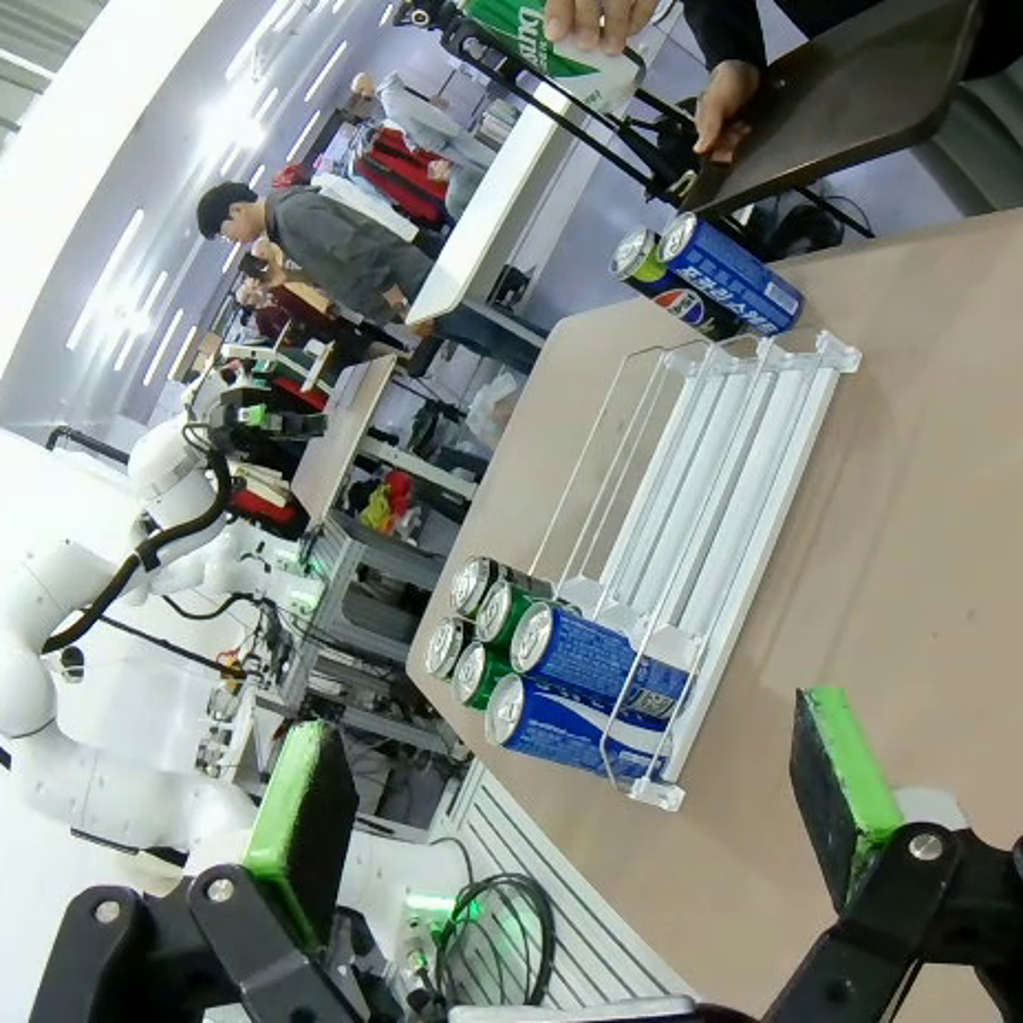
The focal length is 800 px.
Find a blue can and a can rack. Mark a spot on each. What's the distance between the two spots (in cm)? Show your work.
Blue can: at (700, 252), depth ≈ 64.0 cm
Can rack: at (675, 536), depth ≈ 69.9 cm
Difference in the image plane ≈ 23.8 cm
Depth difference = 69.9 − 64.0 = 5.9 cm
Distance = √(difference in the image plane² + depth difference²) = √(23.8² + 5.9²) = 24.5 cm
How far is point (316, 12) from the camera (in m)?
3.936
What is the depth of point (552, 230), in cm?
413.8
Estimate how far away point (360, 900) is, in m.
1.008
